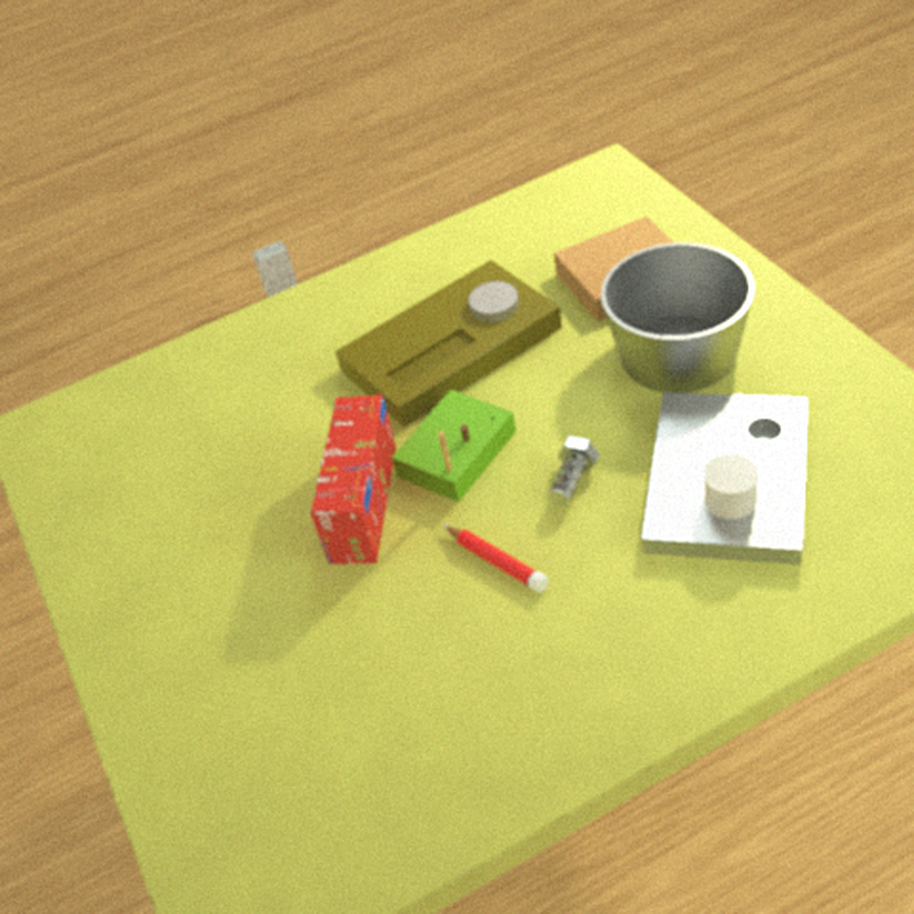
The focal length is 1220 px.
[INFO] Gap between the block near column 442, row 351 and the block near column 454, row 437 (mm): 15 millimetres
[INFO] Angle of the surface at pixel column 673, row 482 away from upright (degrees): 90°
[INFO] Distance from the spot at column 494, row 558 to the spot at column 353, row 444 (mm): 158 millimetres
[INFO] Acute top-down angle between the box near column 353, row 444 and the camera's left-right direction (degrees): 85°
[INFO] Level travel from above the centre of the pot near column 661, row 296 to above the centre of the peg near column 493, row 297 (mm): 186 millimetres
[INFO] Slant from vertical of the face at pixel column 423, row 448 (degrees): 90°
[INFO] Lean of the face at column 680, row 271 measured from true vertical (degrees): 9°
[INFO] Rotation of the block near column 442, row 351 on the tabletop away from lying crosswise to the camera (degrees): 37°
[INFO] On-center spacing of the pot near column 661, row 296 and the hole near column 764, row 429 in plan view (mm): 143 millimetres
